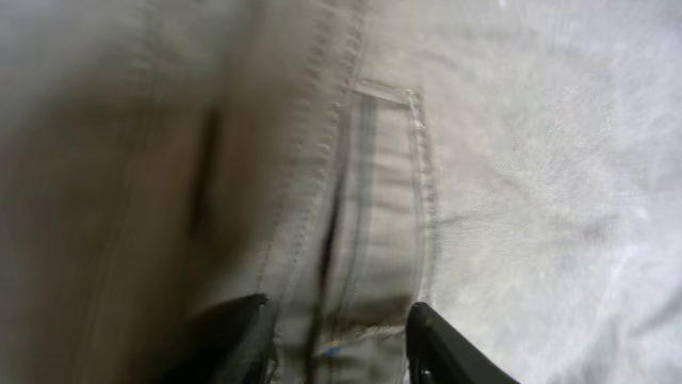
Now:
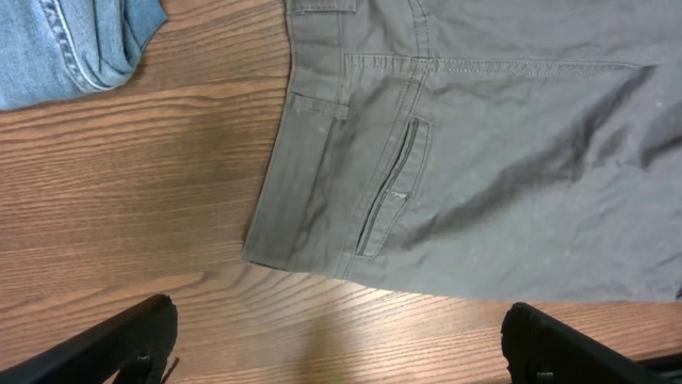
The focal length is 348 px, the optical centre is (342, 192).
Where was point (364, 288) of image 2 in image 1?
out of view
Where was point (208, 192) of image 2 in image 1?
out of view
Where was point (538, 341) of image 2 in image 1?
on the gripper
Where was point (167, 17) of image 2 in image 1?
out of view
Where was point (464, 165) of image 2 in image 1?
out of view
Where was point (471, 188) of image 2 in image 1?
out of view
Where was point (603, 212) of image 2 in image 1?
out of view
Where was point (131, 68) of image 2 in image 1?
out of view
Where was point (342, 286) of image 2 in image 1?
out of view
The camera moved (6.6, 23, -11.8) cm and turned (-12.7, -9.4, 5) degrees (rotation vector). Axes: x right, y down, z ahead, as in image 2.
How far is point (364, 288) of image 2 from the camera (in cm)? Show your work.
Match in image 1: out of view, so can't triangulate
Estimated depth ≈ 34.2 cm
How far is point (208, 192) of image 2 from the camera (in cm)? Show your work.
Match in image 1: out of view, so can't triangulate
Estimated depth ≈ 29.9 cm
